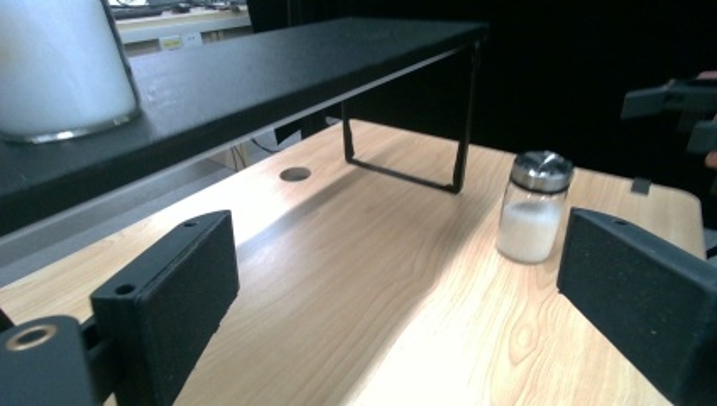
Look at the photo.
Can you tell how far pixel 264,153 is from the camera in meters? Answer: about 2.05 meters
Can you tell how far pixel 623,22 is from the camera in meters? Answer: about 0.87 meters
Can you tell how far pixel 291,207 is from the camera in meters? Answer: about 0.58 meters
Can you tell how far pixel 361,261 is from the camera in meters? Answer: about 0.47 meters
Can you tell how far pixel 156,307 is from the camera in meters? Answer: about 0.07 meters
